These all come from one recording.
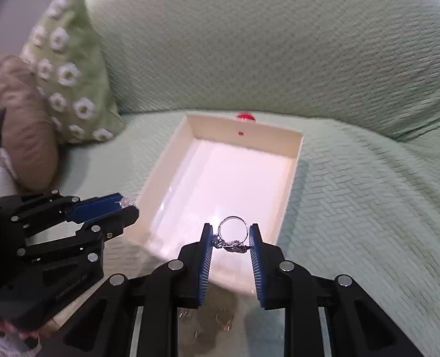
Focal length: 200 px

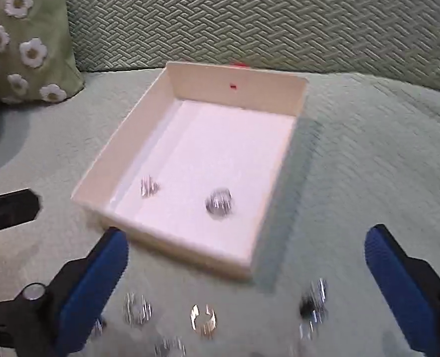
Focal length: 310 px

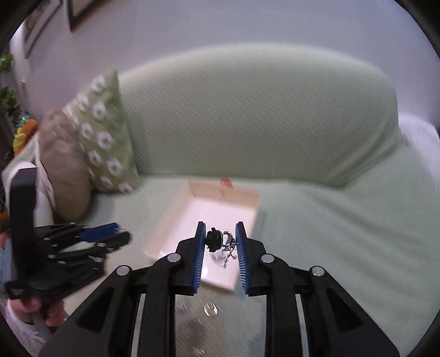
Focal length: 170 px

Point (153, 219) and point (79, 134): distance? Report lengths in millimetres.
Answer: 336 mm
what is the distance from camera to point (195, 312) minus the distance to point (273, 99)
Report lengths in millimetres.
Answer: -106 mm
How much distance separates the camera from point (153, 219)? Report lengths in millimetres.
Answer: 382 mm
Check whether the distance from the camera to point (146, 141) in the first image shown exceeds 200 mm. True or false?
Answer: true
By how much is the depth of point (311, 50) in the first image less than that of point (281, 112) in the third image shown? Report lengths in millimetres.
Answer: 120 mm
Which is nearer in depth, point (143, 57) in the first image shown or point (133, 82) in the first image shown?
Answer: point (143, 57) in the first image shown
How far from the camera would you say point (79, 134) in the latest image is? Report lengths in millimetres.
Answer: 349 mm
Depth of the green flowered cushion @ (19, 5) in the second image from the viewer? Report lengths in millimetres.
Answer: 325 mm
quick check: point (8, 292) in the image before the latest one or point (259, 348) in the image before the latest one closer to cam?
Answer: point (259, 348) in the image before the latest one
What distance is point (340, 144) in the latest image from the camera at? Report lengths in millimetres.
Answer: 321 mm
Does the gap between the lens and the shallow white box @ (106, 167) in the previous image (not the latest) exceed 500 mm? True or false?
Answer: false
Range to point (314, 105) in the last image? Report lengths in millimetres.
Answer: 304 mm
